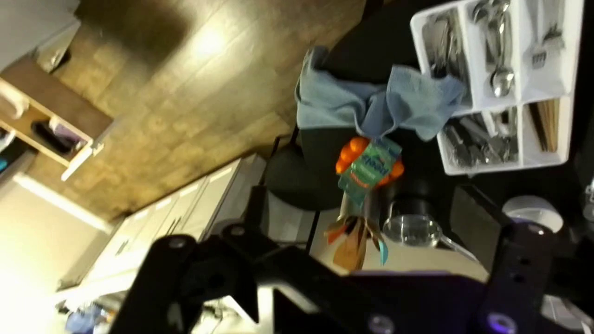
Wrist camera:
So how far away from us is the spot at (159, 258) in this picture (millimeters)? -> Approx. 101 millimeters.
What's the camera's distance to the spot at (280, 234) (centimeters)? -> Approx. 189.2 centimeters.
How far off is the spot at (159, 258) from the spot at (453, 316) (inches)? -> Approx. 3.2 inches.
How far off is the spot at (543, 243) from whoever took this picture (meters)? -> Approx. 0.110 meters.
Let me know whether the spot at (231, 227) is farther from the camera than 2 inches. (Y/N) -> Y.
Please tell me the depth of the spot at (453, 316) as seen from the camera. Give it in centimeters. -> Approx. 8.2 centimeters.
